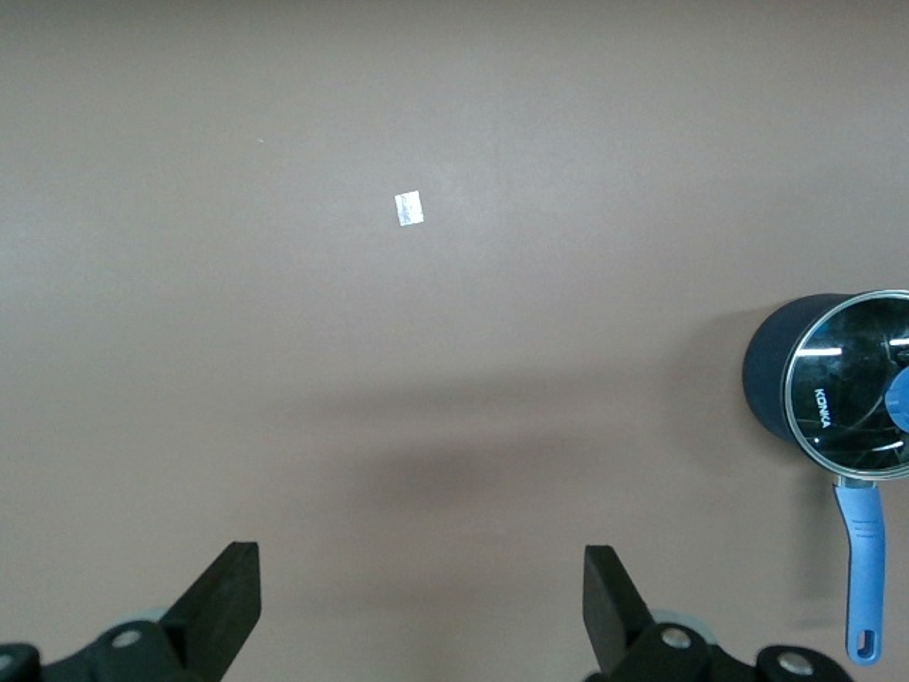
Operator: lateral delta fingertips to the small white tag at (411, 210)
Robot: For the small white tag at (411, 210): 0.038 m to the left.
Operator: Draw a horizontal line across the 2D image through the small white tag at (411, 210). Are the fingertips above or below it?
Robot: The fingertips appear below the small white tag at (411, 210) in the 2D image.
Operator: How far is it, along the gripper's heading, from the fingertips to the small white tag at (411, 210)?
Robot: 0.396 m forward.
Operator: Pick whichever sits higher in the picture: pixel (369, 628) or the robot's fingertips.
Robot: In the picture, the robot's fingertips appear higher than pixel (369, 628).
